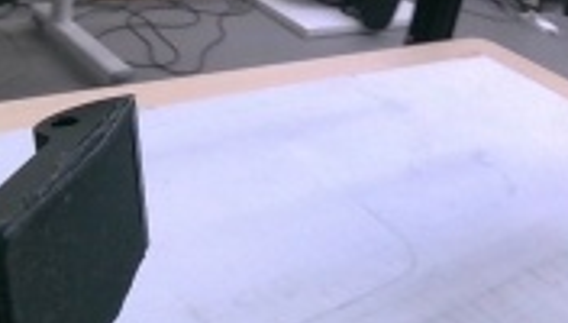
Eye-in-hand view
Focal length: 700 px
| pixel (411,237) z distance from camera (millimeters) | 445 |
| Distance (pixel (511,298), pixel (143,321)) (millimeters) | 208 |
| farther from lens, pixel (143,321) or pixel (408,130) | pixel (408,130) |
| pixel (169,108) camera range (millimeters) | 542 |
| pixel (175,134) range from camera (millimeters) | 509 |
| distance from camera to pixel (511,298) (millimeters) | 408 |
| pixel (553,243) camera range (millimeters) | 462 |
